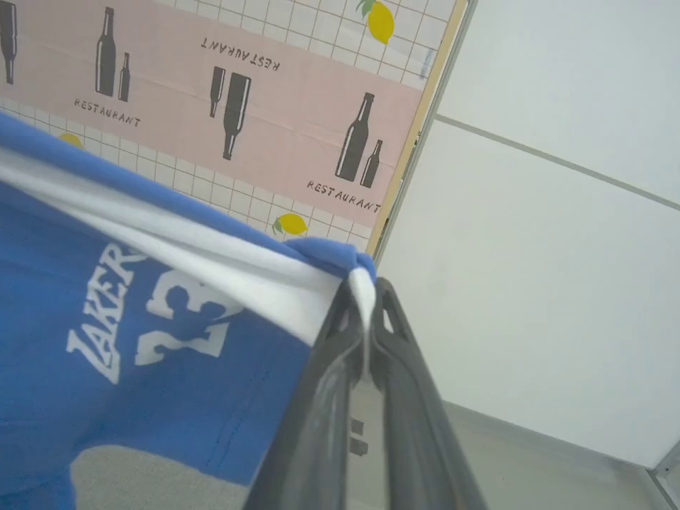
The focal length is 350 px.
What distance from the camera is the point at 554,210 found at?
0.692 meters

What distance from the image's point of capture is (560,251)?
2.297 ft

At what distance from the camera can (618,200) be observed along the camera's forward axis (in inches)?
25.89

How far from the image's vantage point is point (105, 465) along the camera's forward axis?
464 millimetres

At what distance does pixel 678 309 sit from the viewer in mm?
726
